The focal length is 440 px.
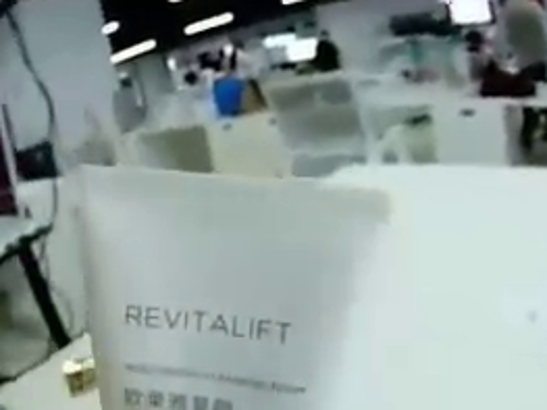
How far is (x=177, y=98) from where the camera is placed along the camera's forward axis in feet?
10.36

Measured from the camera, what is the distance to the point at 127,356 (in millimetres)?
68

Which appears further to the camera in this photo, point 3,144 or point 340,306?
point 3,144

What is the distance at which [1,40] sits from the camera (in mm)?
3480

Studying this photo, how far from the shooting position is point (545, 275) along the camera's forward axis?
0.46m

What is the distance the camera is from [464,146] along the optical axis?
6.961 feet

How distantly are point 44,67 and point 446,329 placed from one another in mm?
4283

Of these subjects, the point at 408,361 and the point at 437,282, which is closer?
the point at 408,361

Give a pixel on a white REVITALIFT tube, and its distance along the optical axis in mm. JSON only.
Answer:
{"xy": [215, 363], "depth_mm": 67}

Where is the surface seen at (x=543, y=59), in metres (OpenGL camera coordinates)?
(2.121, 1.176, -2.835)

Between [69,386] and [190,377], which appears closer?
[190,377]

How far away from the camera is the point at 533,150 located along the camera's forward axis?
2.26 meters

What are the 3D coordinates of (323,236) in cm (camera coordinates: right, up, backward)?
(0.8, -0.5, -6.8)

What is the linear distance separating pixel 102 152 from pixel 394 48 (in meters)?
3.12

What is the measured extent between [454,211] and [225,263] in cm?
70.2

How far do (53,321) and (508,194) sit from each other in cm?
88.8

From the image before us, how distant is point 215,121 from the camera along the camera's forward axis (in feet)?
9.34

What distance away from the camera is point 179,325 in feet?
0.22
